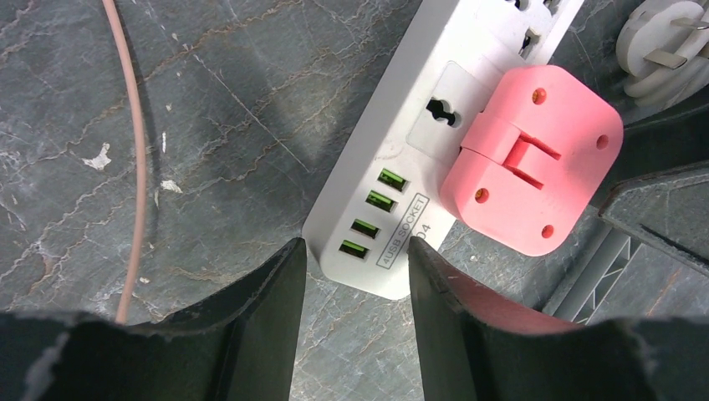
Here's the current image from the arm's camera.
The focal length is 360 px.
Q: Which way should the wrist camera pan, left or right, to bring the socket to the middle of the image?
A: right
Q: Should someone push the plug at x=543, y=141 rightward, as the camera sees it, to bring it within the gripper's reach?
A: no
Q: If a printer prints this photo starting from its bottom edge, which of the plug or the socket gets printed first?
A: the plug
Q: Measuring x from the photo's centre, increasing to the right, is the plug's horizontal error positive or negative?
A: positive
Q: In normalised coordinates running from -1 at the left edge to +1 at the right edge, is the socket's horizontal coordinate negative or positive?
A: positive
